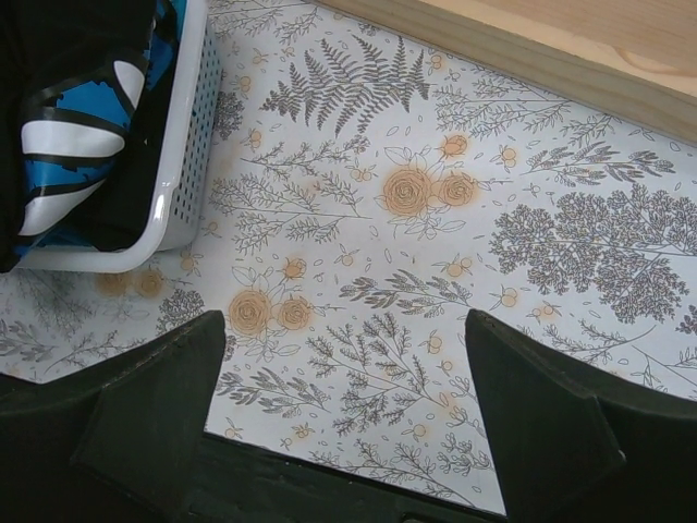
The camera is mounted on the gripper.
<question>Between the surface at x=193, y=332 and the surface at x=543, y=394, what's closest to the camera?</question>
<answer>The surface at x=543, y=394</answer>
<question>What's the distance to the surface at x=456, y=351 from the camera position? [cm] Round it.</question>
<answer>34 cm</answer>
<question>How much more distant than the surface at x=516, y=252 is the surface at x=175, y=279? [cm] Round it.</question>
<answer>6 cm</answer>
<question>Roughly how far is the surface at x=543, y=394 from the surface at x=175, y=279 in the actual scene? [cm] Round it.</question>
<answer>37 cm</answer>
<question>depth of the surface at x=210, y=421
[cm] Round it.</question>
<answer>37 cm</answer>
<question>the depth at the surface at x=229, y=378? [cm] Round it.</question>
<answer>37 cm</answer>
